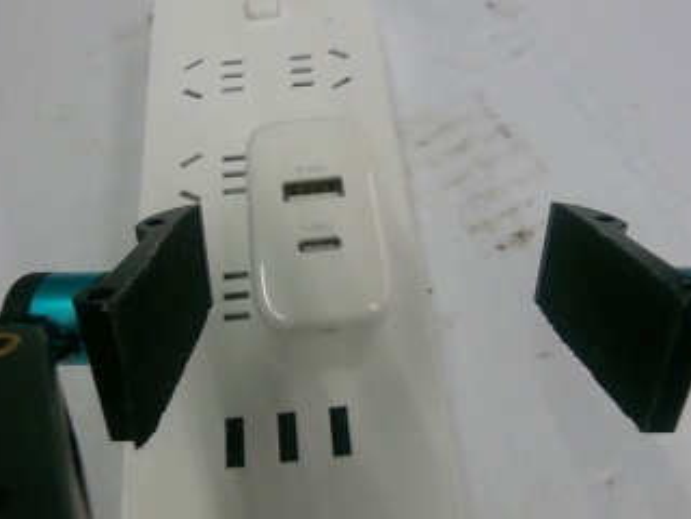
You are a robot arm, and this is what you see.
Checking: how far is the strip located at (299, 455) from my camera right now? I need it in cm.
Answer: About 12.2 cm.
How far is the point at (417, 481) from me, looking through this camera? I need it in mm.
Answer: About 120 mm.
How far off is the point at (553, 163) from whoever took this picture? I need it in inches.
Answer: About 7.7 in.
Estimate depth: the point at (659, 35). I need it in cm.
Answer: About 22.5 cm.
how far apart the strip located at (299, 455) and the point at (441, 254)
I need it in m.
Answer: About 0.091 m.
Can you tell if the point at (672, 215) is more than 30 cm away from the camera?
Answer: No.
